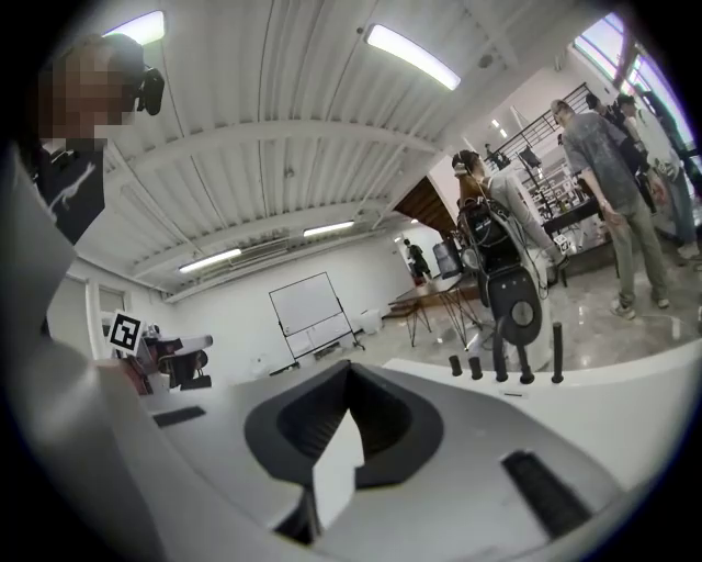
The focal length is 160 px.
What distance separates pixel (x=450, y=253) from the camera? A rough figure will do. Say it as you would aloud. Three hundred ninety-six centimetres
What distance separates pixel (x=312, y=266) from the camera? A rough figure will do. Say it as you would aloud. Four hundred twenty-six centimetres
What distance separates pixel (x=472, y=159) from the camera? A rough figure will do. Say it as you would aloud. Seventy-eight centimetres
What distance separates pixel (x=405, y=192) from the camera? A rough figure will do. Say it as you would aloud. Three hundred forty-one centimetres
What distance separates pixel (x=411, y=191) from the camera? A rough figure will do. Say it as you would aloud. Three hundred seventy-three centimetres
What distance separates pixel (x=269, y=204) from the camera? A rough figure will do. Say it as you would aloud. Two hundred forty-two centimetres
